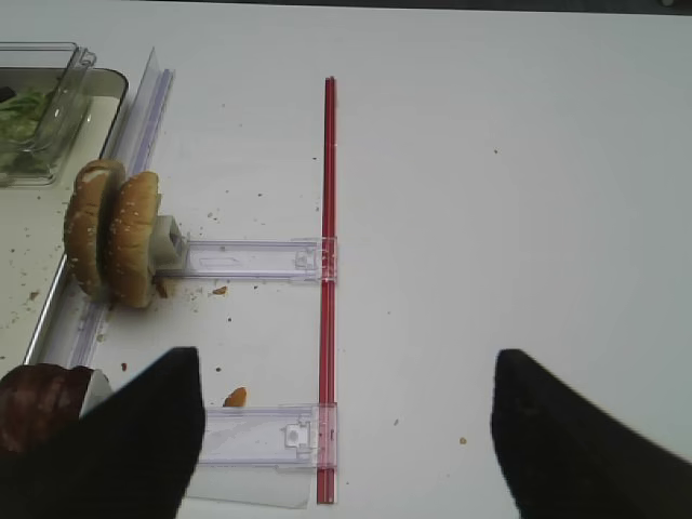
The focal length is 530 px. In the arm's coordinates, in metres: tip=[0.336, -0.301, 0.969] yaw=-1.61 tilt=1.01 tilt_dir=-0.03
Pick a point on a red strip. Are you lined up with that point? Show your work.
Red strip: pixel (328, 217)
Spot straight below the gripper: below the picture
Gap right in the picture ~ -0.017 m
Gap up in the picture ~ 0.218 m
Picture right, in the arm's axes = (cos(yaw), sin(yaw)) = (cos(-1.61), sin(-1.61)) = (-0.039, -0.999)
Picture up, in the arm's axes = (-sin(yaw), cos(yaw)) = (0.999, -0.039)
Move = gap right * picture right + gap up * picture up = -0.017 * (-0.039, -0.999) + 0.218 * (0.999, -0.039) = (0.218, 0.008) m
Goal = tip + move = (0.336, -0.301) + (0.218, 0.008) = (0.554, -0.293) m
Distance to move = sqrt(0.218**2 + 0.008**2) = 0.218 m
Lined up (within 0.02 m)? 0.218 >= 0.02, so no
